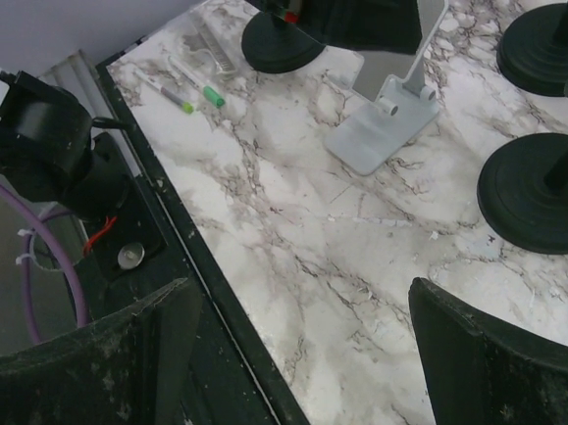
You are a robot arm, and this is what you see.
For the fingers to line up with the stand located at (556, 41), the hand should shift 24.0 cm right.
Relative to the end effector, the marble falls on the right.
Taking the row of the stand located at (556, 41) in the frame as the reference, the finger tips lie below it.
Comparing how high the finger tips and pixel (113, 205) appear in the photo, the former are lower.
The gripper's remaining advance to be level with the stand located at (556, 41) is 30.1 cm.
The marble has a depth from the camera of 35.6 cm.
